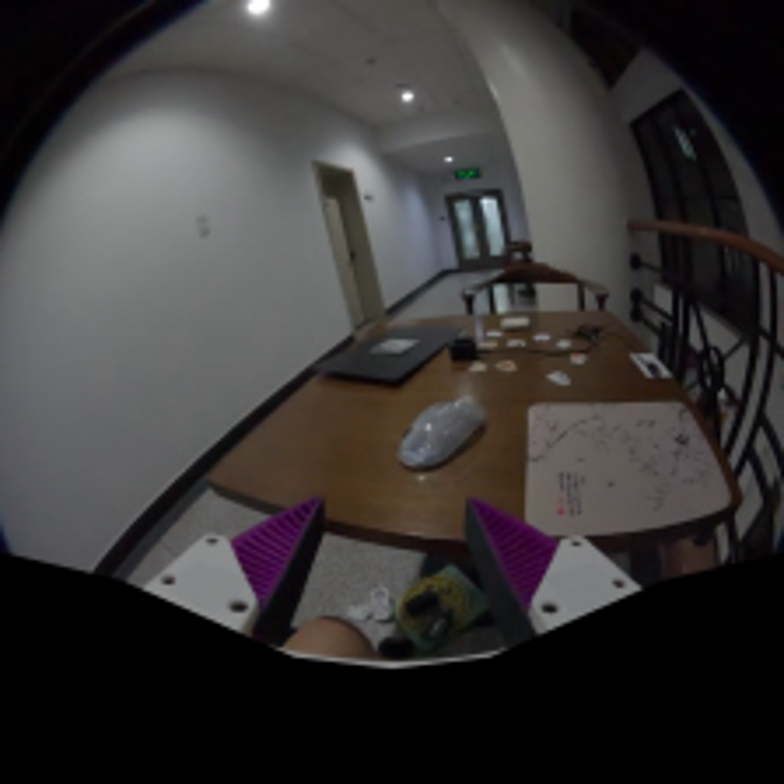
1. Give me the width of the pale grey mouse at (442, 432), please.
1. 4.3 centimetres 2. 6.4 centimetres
1
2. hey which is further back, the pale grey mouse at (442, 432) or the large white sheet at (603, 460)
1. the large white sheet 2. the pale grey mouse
2
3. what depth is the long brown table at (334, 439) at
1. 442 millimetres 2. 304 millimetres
2
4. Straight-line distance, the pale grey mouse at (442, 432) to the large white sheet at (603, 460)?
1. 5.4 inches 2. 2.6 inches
1
